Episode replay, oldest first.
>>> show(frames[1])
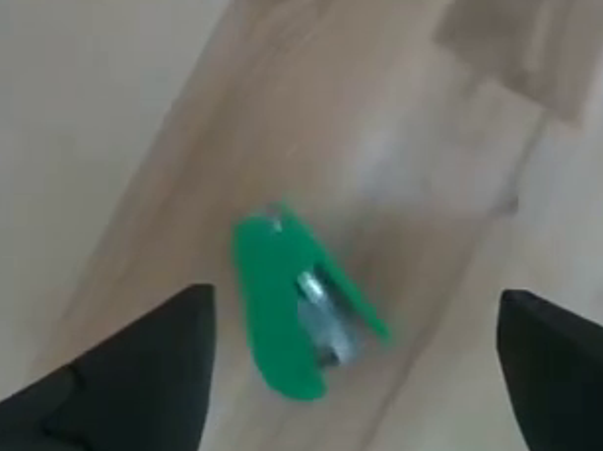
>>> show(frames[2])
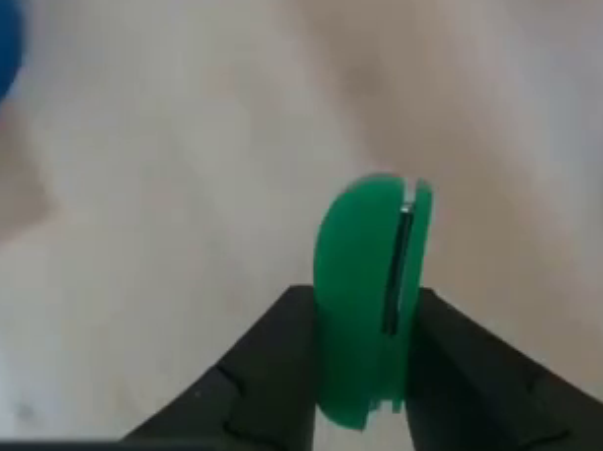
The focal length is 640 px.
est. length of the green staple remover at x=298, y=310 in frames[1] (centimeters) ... 4
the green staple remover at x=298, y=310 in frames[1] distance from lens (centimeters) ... 14
